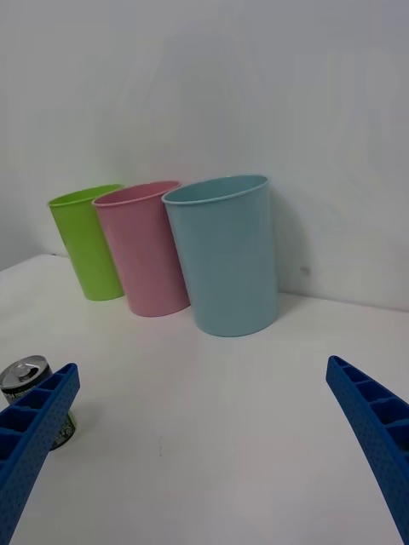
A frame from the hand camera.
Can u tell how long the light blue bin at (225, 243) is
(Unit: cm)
26.5

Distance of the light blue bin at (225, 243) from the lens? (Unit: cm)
46.0

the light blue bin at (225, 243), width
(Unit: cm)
14.3

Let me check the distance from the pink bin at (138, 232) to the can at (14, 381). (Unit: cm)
28.9

